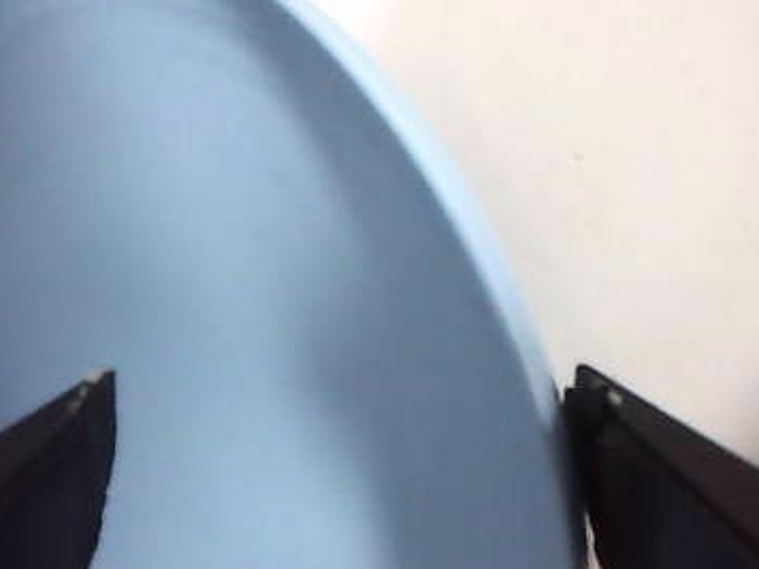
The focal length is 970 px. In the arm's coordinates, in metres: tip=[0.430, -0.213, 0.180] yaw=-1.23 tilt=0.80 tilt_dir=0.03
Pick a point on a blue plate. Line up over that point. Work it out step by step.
Blue plate: pixel (182, 335)
Spot straight below the gripper: (256, 458)
Gap right in the picture ≈ -0.015 m
Gap up in the picture ≈ 0.023 m
Picture right, in the arm's axes = (cos(yaw), sin(yaw)) = (cos(-1.23), sin(-1.23)) = (0.334, -0.942)
Picture up, in the arm's axes = (-sin(yaw), cos(yaw)) = (0.942, 0.334)
Move = gap right · picture right + gap up · picture up = -0.015 · (0.334, -0.942) + 0.023 · (0.942, 0.334) = (0.017, 0.022) m
Goal = tip + move = (0.430, -0.213) + (0.017, 0.022) = (0.447, -0.191) m
Distance to move = √(0.017² + 0.022²) = 0.028 m
Already lined up (within 0.02 m)? 0.028 ≥ 0.02, so no
